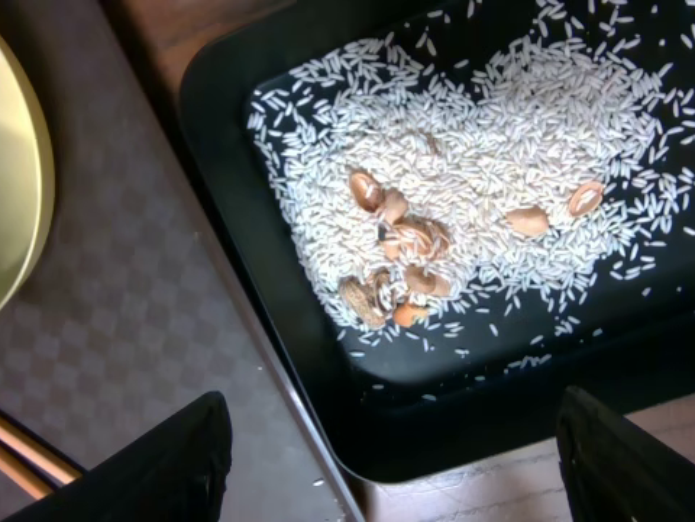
How far are the fingers' ends from the black tray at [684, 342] in mm? Reply in plain English. -> The gap from the gripper tips to the black tray is around 176 mm.
